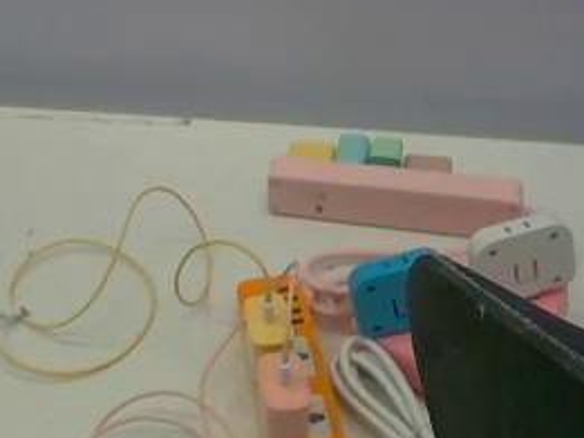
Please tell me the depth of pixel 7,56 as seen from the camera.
~35.0 inches
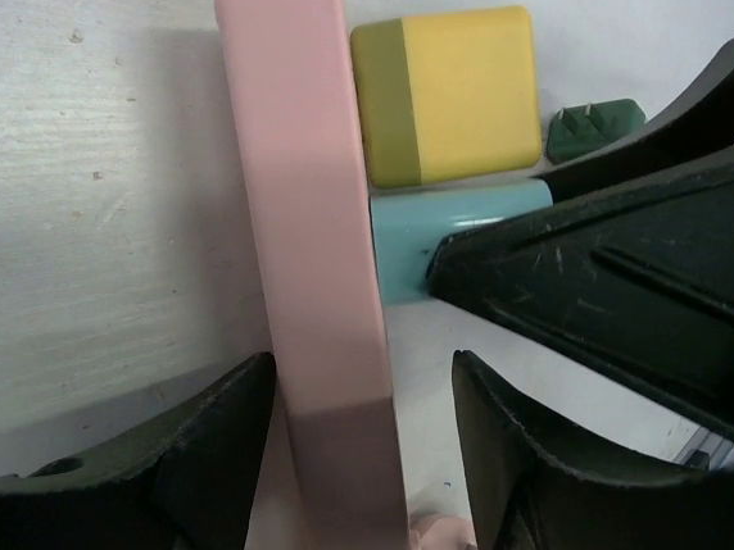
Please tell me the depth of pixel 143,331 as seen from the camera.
~5.1 inches
